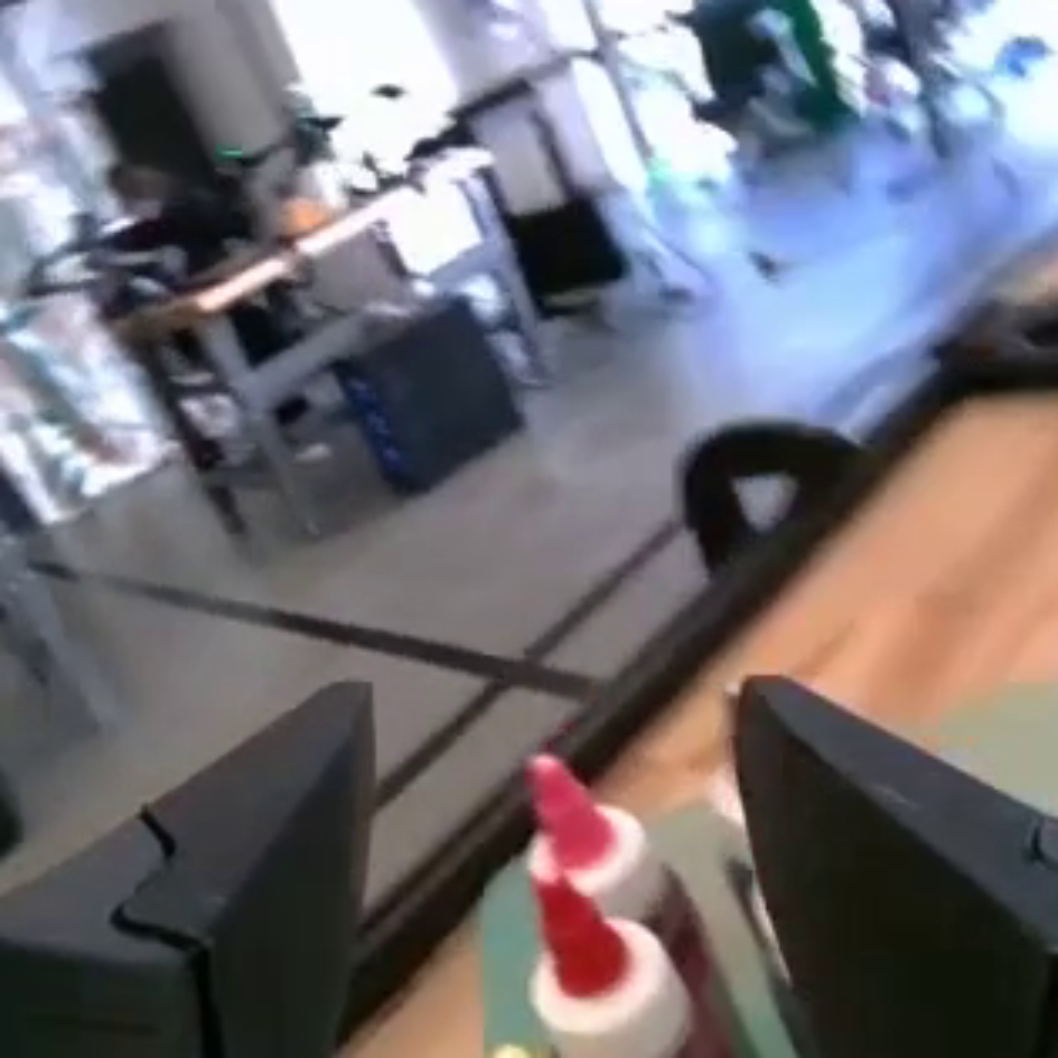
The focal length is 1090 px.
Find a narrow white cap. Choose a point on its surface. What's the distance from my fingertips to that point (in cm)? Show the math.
Where the fingertips would meet: pixel (564, 734), depth ≈ 11.0 cm
Narrow white cap: pixel (616, 1032), depth ≈ 19.7 cm
Forward = object depth - fingertip depth = 19.7 - 11.0 = 8.7 cm
Right of the fingertips ≈ 1.8 cm
Down from the fingertips ≈ 7.0 cm
Straight-line distance = √(forward² + right² + down²) = √(8.7² + 1.8² + 7.0²) = 11.3 cm
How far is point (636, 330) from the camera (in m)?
3.913
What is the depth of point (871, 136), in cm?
429.9
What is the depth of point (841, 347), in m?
2.935
